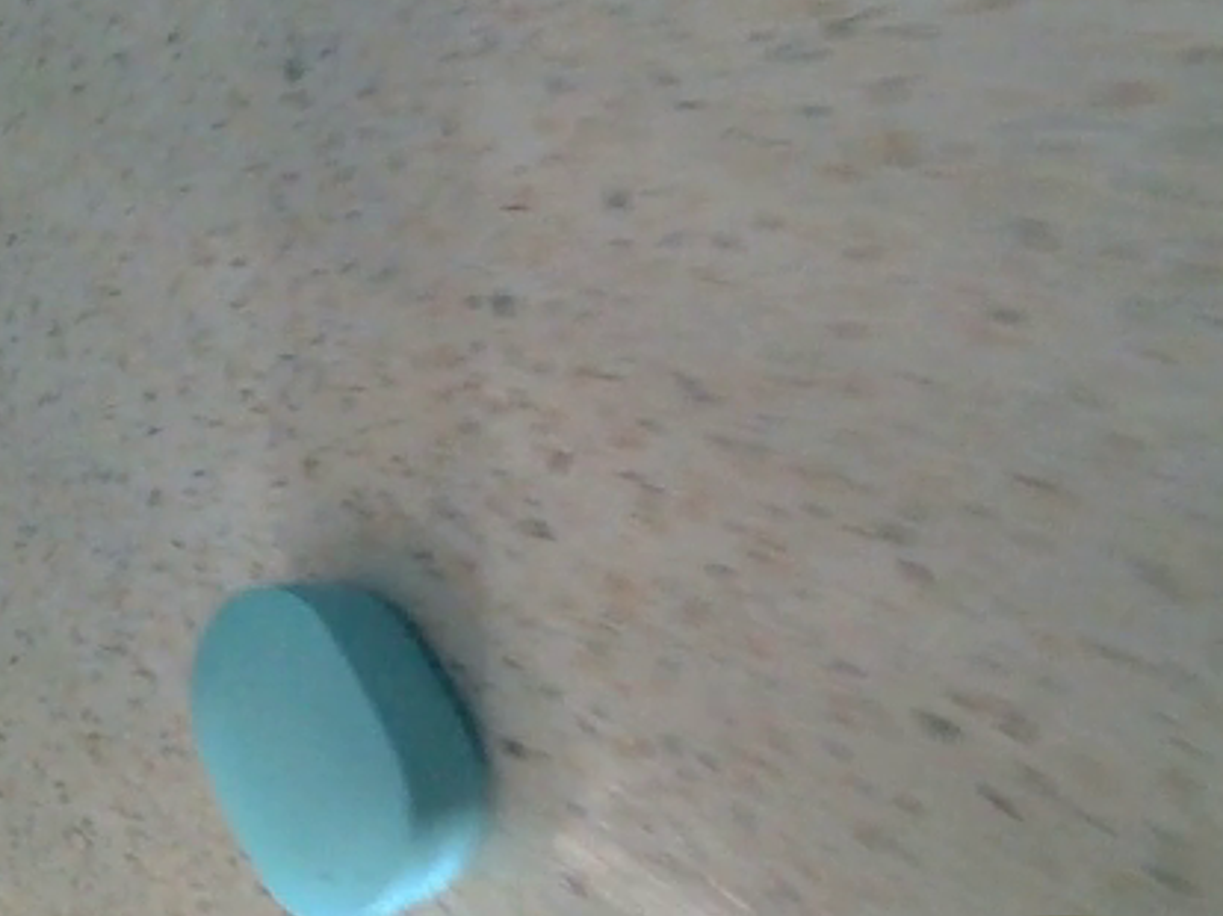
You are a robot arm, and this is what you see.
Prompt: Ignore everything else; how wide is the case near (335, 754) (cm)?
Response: 4.5 centimeters.

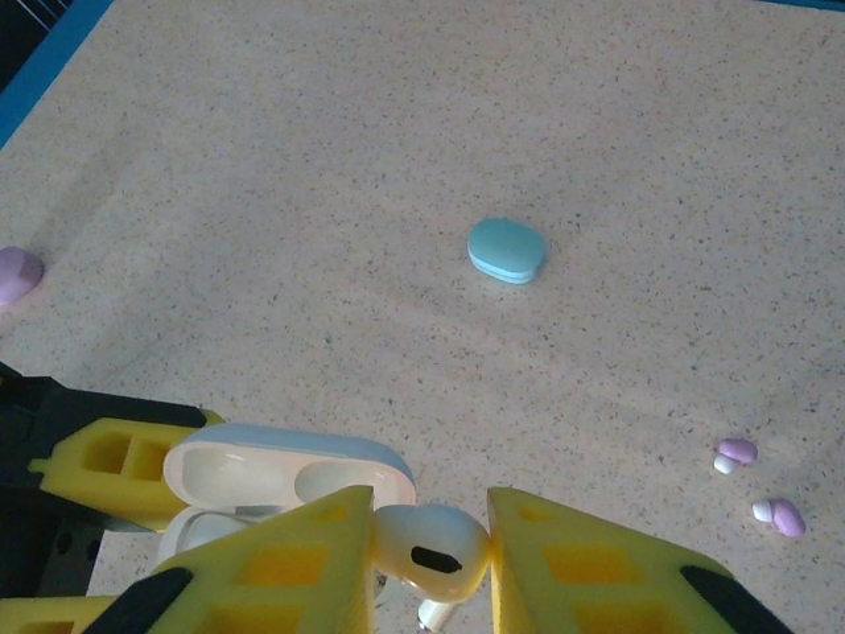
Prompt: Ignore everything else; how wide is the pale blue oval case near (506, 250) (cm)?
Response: 6.0 centimeters.

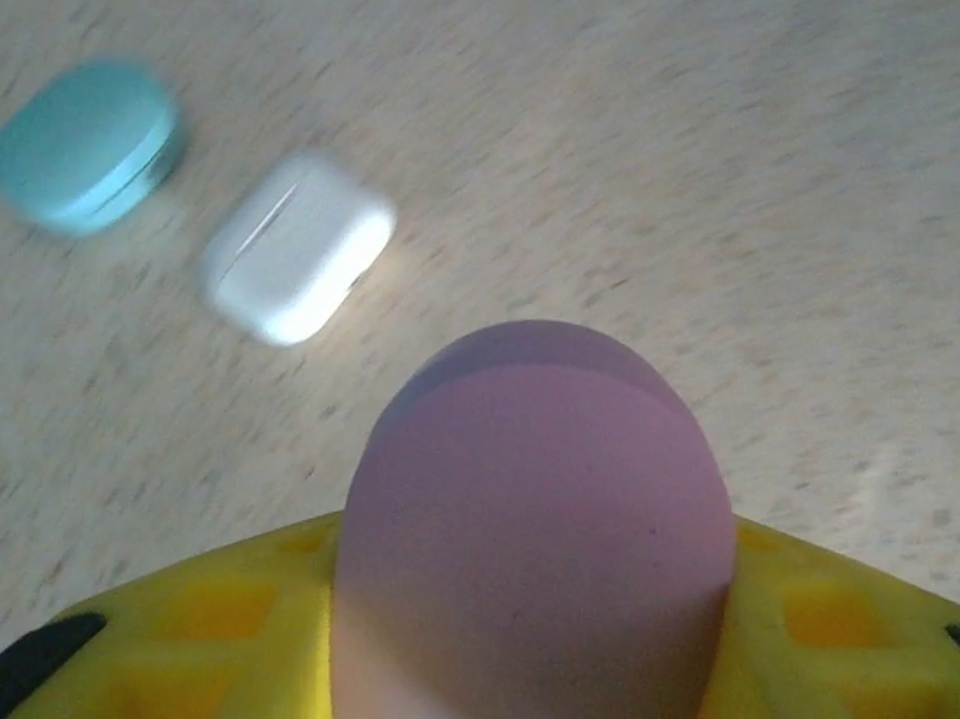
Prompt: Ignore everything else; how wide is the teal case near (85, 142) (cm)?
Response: 5.9 centimeters.

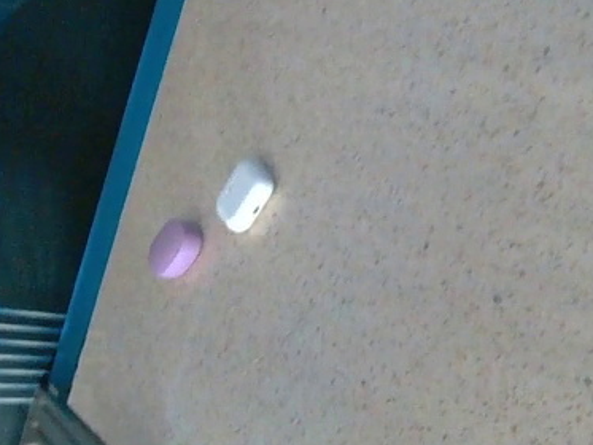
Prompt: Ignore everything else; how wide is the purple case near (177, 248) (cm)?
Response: 4.3 centimeters.

